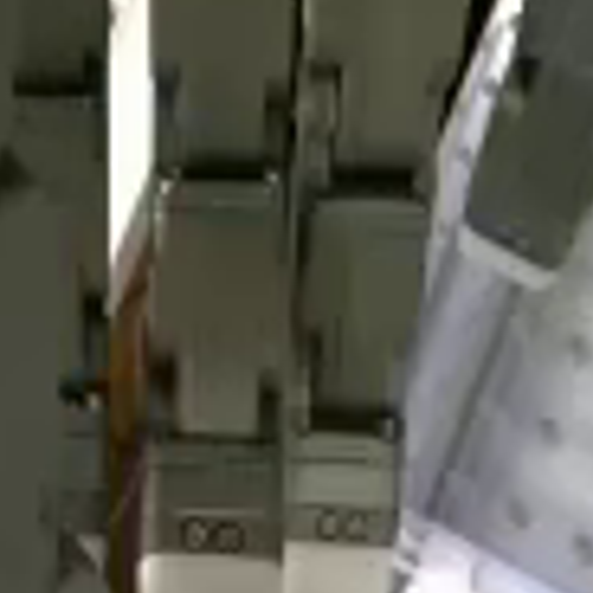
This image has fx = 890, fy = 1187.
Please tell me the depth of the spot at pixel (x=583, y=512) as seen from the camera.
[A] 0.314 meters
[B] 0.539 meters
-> A
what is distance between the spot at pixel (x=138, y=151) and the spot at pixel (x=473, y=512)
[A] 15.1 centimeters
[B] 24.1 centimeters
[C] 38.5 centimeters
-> C
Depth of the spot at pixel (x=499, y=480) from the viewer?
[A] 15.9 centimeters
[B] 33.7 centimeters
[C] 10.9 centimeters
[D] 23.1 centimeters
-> B
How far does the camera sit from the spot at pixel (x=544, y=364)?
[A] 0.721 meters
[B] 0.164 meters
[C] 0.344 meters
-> C
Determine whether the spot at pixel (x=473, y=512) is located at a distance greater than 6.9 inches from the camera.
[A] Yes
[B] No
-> A
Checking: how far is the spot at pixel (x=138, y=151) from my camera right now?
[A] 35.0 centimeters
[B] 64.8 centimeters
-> B
